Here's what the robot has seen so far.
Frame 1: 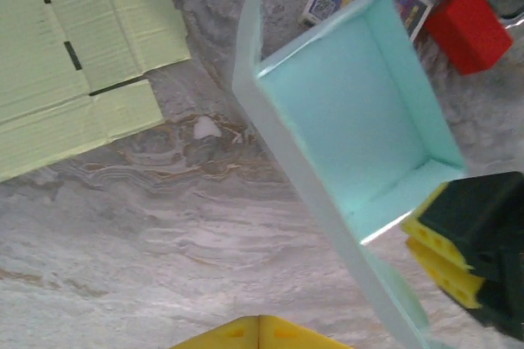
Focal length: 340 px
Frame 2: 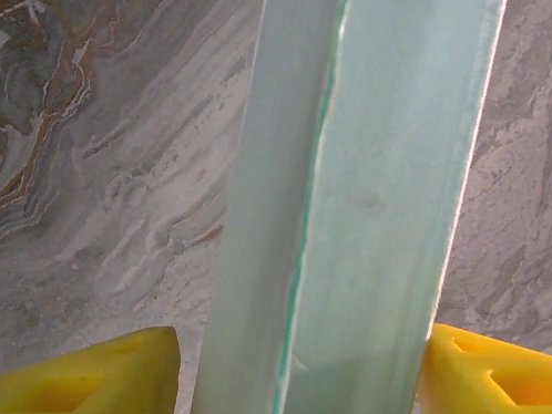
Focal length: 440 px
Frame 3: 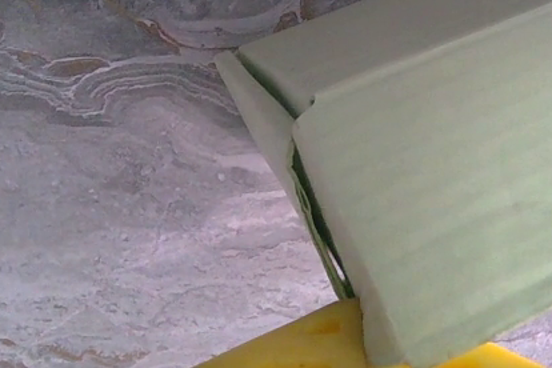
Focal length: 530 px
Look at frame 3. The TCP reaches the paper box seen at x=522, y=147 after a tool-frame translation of two centimetres right, four centimetres up and zero centimetres back.
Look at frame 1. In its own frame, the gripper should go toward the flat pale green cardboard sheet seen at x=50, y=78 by fifteen centimetres left and five centimetres up.
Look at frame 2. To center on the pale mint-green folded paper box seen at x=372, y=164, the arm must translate right.
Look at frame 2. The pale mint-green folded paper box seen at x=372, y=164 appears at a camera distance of seven centimetres.
